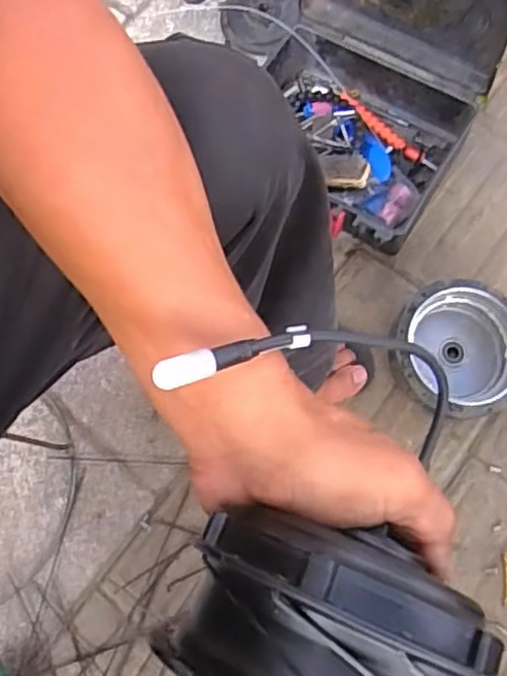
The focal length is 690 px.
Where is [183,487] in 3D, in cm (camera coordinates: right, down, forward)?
(-7.7, 16.4, 82.5)

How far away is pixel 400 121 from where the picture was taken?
0.91 m

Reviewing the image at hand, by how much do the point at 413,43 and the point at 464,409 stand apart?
455 mm

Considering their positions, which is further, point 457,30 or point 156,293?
point 457,30

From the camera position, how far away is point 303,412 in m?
0.32

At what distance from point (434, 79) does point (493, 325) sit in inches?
12.30

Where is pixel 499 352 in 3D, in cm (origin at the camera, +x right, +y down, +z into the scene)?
(28.9, 1.4, 80.4)

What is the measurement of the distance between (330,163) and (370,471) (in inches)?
23.61

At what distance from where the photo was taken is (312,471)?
311 mm

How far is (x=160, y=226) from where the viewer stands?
30.9 centimetres

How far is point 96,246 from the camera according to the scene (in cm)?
31.3

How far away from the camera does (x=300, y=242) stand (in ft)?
1.60

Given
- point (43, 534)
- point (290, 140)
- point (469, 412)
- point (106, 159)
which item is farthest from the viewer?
point (43, 534)

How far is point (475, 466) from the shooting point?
2.634ft

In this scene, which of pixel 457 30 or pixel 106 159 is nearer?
pixel 106 159

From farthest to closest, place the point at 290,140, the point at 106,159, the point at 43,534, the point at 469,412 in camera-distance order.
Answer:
the point at 43,534, the point at 469,412, the point at 290,140, the point at 106,159

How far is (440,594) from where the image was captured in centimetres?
28.9

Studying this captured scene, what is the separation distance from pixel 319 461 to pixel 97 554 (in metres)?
0.58

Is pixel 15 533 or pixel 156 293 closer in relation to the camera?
pixel 156 293

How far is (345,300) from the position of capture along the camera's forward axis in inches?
34.34

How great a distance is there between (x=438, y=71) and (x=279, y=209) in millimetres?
525

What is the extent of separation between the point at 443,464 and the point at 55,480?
1.474ft

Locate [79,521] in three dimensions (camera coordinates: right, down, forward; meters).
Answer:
(-0.194, 0.201, 0.834)
